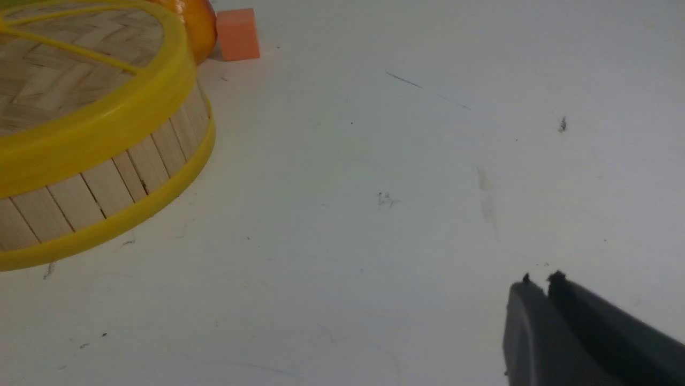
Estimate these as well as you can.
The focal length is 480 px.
> the lid at pixel x=81, y=80 vs the point at x=609, y=127, which is further away
Format: JSON
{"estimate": "point at x=609, y=127"}
> Checking: how far is the point at x=211, y=236 from my camera right now in m? Format: JSON
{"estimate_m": 0.30}
> Depth of the point at x=166, y=312 from the viewer in m? Format: JSON
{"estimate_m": 0.26}
> From where this photo was taken, how far away is the point at x=415, y=301 in m? Format: JSON
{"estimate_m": 0.26}
> Of the point at x=669, y=40 and the point at x=375, y=362, which is a longer way from the camera? Format: JSON
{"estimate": "point at x=669, y=40"}
> What's the 3D distance the lid at pixel x=81, y=80 to the point at x=415, y=301 in m? Format: JSON
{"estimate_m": 0.23}
> How much distance separates the camera from the point at x=471, y=115 in m? Format: JSON
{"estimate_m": 0.38}
